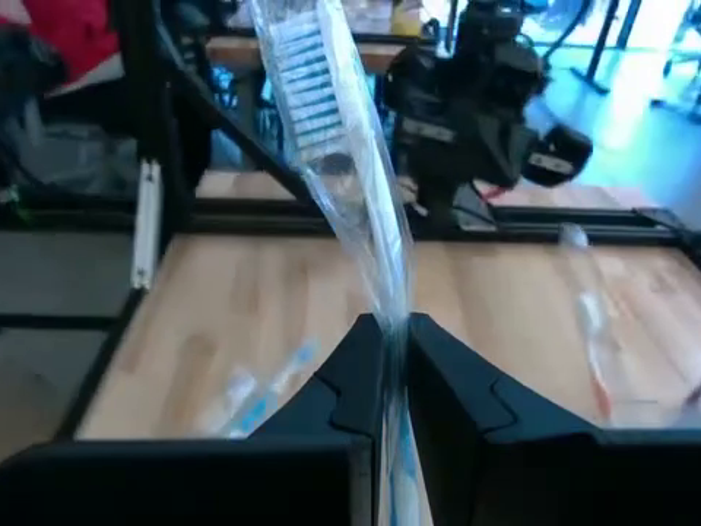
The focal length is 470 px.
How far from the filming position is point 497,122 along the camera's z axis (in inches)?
16.82

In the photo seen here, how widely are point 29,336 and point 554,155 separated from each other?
0.556 metres

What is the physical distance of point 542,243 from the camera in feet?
2.192

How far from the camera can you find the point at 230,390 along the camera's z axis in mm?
444

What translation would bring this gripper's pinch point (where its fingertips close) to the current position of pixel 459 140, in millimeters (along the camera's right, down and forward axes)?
(87, -129, 323)

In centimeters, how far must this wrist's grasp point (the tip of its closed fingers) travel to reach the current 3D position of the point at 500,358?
42.2

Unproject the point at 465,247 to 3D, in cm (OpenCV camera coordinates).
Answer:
(15.7, -2.1, 65.1)

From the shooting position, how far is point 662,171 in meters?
2.691

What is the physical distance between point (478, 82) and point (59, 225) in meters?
0.565

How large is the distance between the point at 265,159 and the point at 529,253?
374mm

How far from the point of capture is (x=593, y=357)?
50.5 centimetres

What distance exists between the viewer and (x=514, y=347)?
511mm

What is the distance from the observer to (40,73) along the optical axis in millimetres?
712

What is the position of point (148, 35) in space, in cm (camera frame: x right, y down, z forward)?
(-20.9, -23.5, 49.0)

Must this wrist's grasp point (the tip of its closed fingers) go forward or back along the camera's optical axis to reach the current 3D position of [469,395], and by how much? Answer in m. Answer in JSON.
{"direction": "back", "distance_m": 0.041}

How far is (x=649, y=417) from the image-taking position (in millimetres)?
448

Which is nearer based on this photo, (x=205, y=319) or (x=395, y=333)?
(x=395, y=333)

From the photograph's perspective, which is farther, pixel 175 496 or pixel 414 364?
pixel 414 364

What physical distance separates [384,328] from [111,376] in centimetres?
43.9

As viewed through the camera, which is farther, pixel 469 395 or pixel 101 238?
pixel 101 238

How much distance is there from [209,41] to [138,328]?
47.63 inches

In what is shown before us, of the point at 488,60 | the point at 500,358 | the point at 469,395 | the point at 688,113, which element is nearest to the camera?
the point at 469,395

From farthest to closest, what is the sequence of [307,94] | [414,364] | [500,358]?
1. [500,358]
2. [307,94]
3. [414,364]

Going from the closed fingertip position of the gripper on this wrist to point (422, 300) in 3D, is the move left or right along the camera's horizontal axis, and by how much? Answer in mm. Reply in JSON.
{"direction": "right", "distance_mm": 74}

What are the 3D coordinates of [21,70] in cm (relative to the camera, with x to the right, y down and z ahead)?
(-46.7, -27.2, 67.3)

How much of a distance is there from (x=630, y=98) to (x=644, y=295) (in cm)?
380.5

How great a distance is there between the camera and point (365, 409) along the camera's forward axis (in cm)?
6.4
